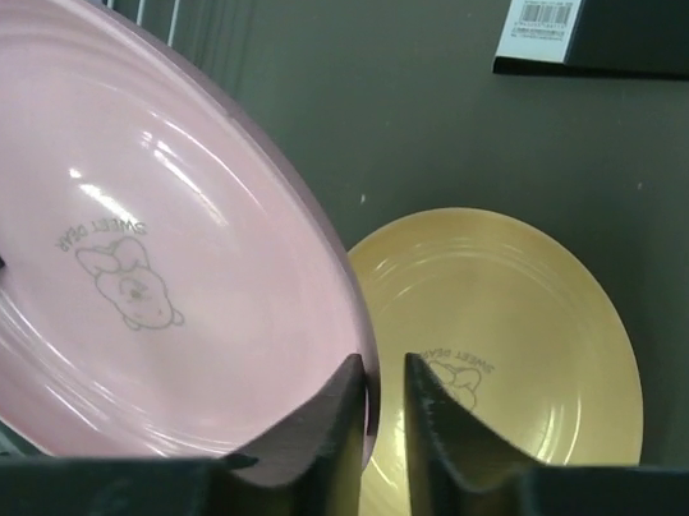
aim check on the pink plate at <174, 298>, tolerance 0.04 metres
No

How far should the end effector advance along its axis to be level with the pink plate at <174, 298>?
0.028 metres

